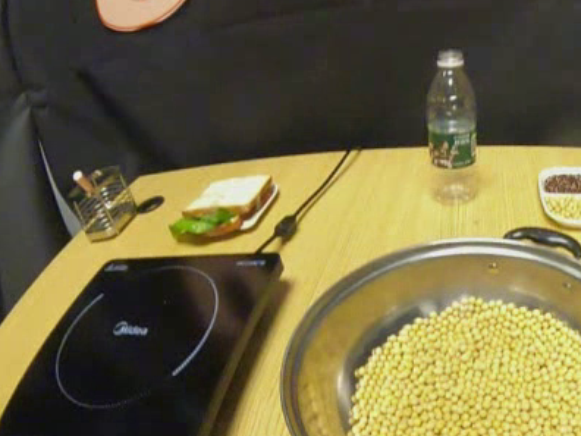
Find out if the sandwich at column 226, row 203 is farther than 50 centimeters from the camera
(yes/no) yes
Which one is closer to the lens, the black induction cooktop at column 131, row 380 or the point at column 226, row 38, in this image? The black induction cooktop at column 131, row 380 is nearer.
